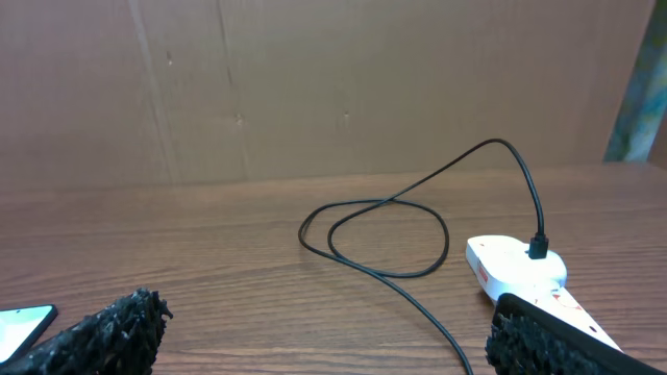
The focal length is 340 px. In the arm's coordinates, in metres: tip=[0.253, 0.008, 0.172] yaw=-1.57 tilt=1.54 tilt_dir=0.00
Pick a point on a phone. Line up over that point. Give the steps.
Phone: pixel (24, 322)
Where the gripper would land: below the image
Error right in the image ≈ -0.325 m
Error up in the image ≈ 0.172 m
Image right, in the arm's axes = (cos(yaw), sin(yaw)) = (cos(-1.57), sin(-1.57)) = (0.001, -1.000)
Image up, in the arm's axes = (-sin(yaw), cos(yaw)) = (1.000, 0.001)
Move = error right * image right + error up * image up = -0.325 * (0.001, -1.000) + 0.172 * (1.000, 0.001) = (0.172, 0.325) m
New position = tip + move = (0.253, 0.008) + (0.172, 0.325) = (0.425, 0.333) m
Length of the move = sqrt(0.172^2 + 0.325^2) = 0.368 m
Already lined up (within 0.02 m)? 0.368 >= 0.02, so no
